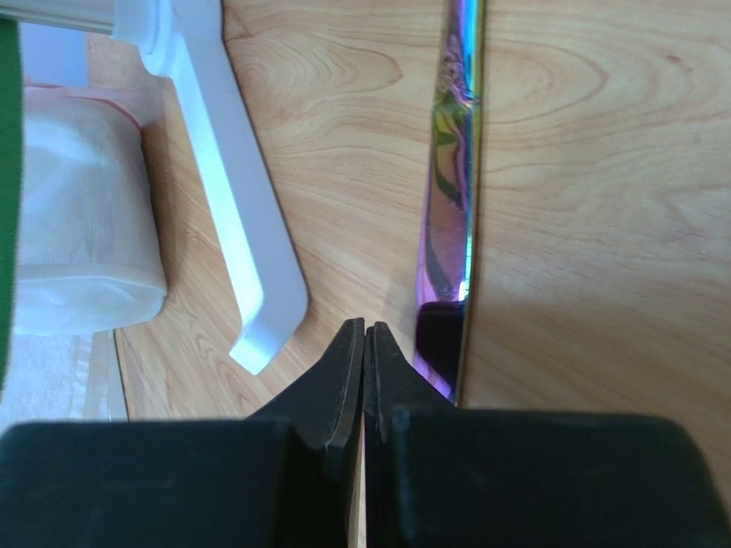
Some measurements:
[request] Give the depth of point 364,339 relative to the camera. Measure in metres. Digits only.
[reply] 0.124
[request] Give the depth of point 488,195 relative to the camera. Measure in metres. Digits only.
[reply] 0.121
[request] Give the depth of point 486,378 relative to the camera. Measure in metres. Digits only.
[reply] 0.129
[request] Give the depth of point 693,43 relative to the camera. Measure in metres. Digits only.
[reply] 0.082
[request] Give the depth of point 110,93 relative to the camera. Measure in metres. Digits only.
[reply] 0.344
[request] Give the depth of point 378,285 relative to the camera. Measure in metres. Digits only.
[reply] 0.163
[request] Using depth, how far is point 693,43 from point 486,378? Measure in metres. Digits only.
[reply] 0.085
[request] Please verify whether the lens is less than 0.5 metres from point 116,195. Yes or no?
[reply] yes
